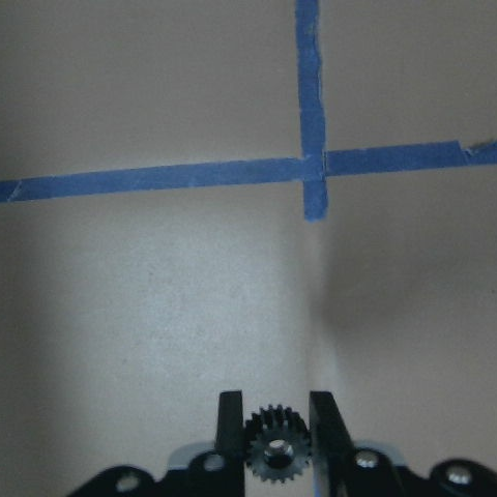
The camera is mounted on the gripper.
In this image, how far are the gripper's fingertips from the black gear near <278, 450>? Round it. My estimate: 1 centimeter.
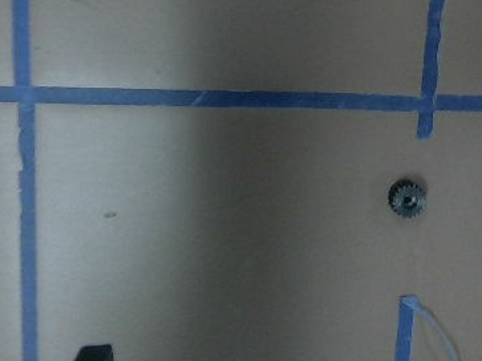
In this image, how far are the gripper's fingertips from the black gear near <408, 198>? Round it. My estimate: 24 centimeters.
